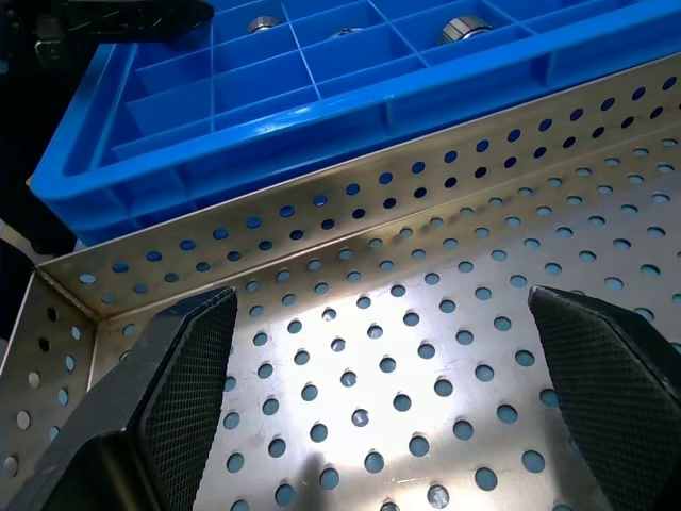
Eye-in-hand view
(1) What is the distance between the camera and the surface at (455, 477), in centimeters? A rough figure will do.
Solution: 13
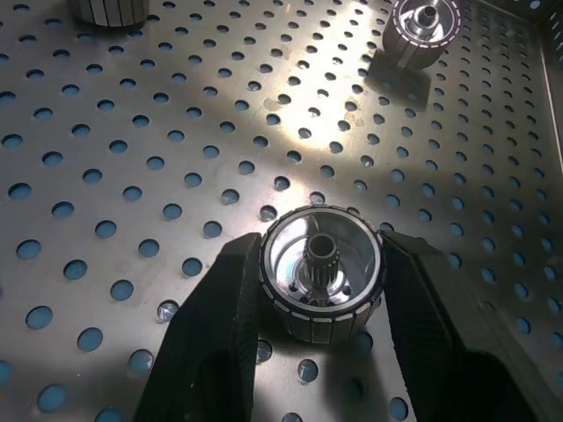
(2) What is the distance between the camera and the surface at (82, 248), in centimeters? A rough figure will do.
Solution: 11
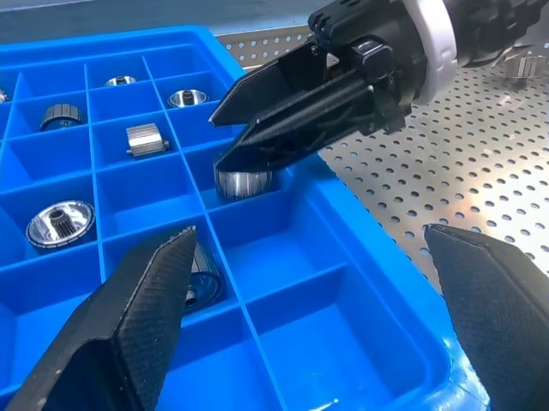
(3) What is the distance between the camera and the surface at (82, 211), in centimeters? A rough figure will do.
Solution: 19
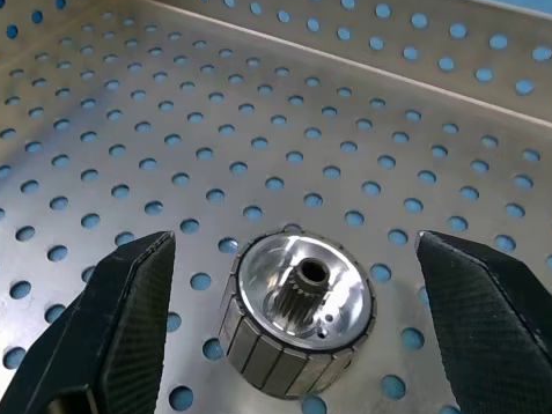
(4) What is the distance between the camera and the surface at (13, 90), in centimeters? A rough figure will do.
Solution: 20
